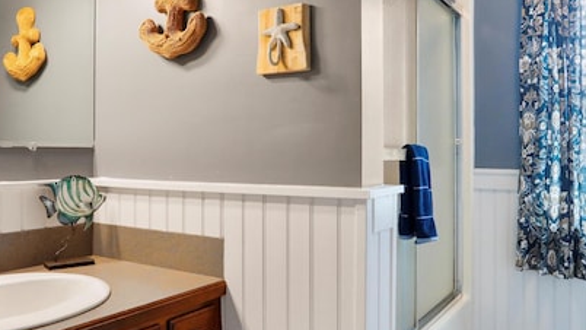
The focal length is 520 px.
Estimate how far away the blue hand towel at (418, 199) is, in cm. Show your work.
Opposite edges: (408, 143), (419, 242)
Physical span ≈ 35.9 cm
Span in the image = √((419 - 408)² + (242 - 143)²) = 100 px
Distance from the camera = focal length · physical span / span in the image = 520 · 35.9 / 100 = 186.7 cm
